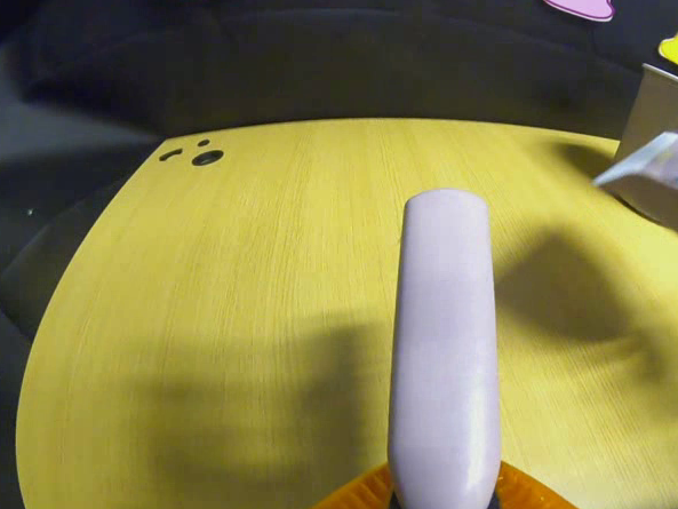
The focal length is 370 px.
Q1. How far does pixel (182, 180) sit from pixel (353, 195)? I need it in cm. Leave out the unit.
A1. 28.1

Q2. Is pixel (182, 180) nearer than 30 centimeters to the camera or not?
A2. nope

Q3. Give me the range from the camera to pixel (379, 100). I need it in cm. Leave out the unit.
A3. 64.0

